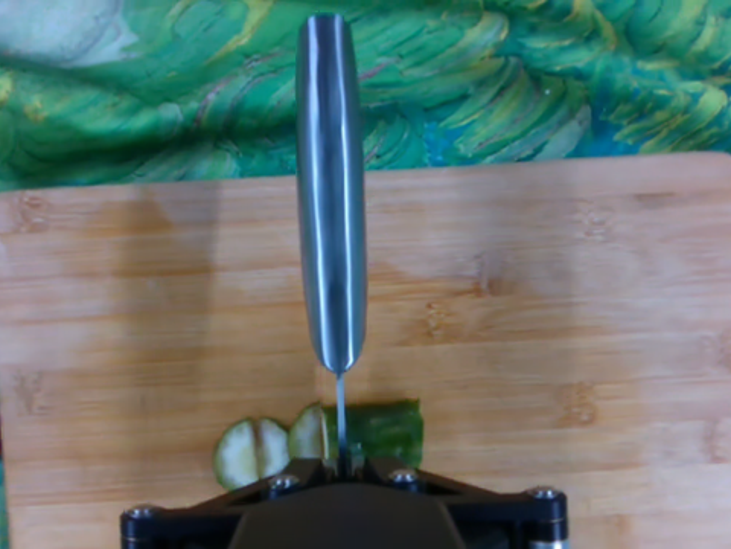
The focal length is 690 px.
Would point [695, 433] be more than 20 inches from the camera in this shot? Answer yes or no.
No

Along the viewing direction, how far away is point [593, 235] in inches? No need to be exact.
About 12 inches

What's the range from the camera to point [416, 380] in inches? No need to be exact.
About 12 inches

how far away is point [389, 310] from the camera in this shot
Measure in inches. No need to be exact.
About 12 inches

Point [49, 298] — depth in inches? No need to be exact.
About 12 inches

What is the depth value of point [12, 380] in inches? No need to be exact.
About 12 inches

